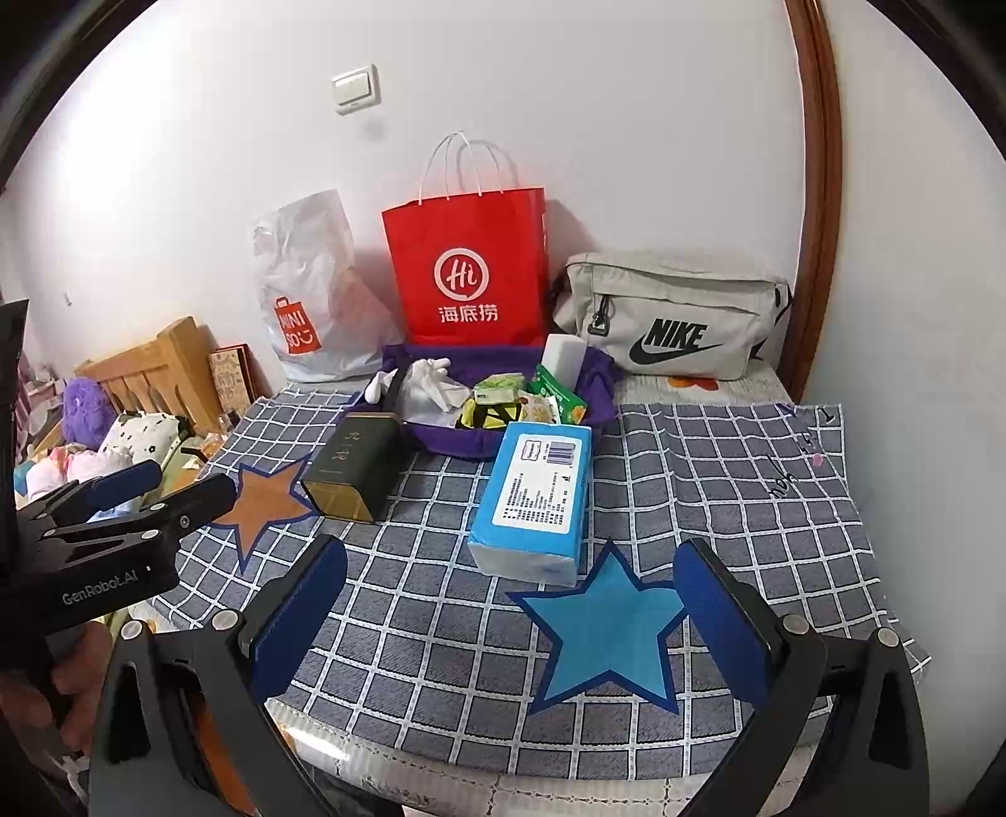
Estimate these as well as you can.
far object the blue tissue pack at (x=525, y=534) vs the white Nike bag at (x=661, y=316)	white Nike bag
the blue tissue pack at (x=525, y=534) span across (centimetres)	8.9
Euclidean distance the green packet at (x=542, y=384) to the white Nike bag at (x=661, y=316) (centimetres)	20.1
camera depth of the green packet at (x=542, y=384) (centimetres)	51.0
